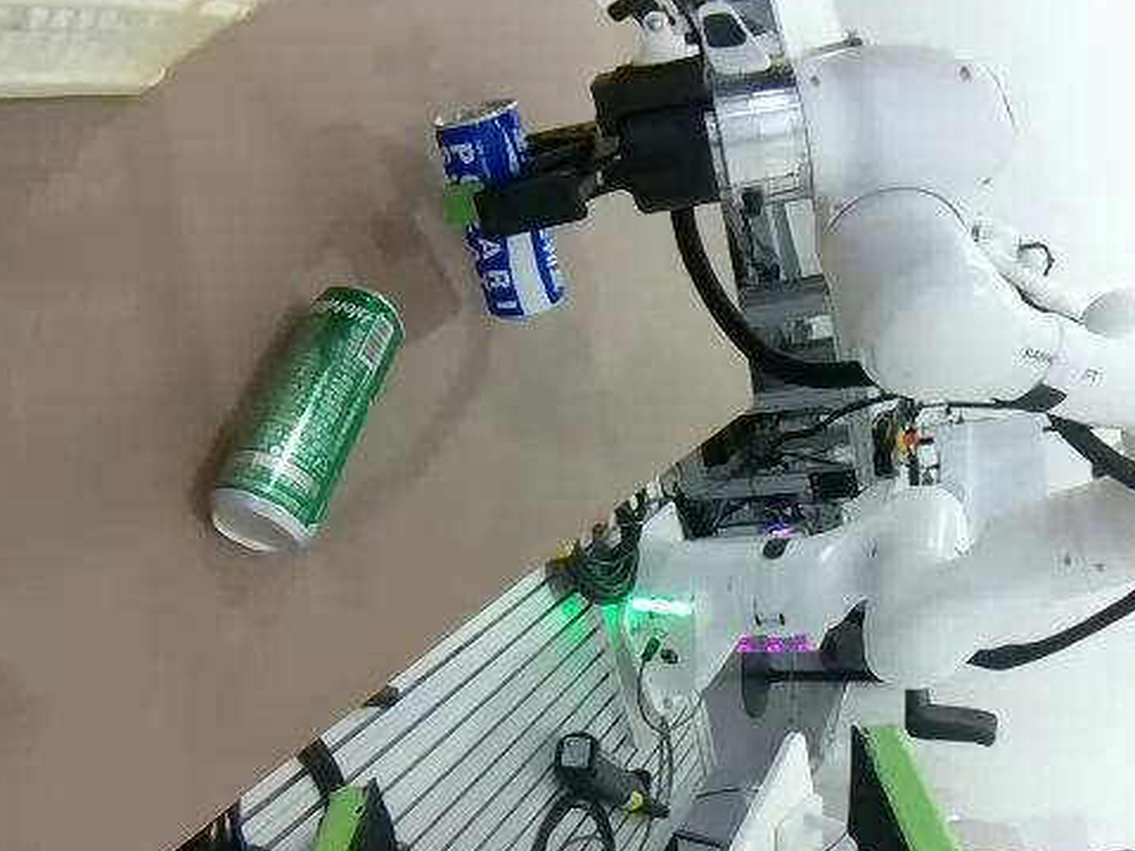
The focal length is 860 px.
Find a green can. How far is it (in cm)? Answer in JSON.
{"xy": [309, 413], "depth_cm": 38.3}
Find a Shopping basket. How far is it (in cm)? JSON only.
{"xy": [53, 39], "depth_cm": 24.4}
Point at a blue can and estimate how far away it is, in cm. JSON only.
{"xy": [520, 273], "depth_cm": 53.0}
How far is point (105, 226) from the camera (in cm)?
32.8
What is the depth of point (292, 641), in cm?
42.2
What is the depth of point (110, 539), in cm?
33.2
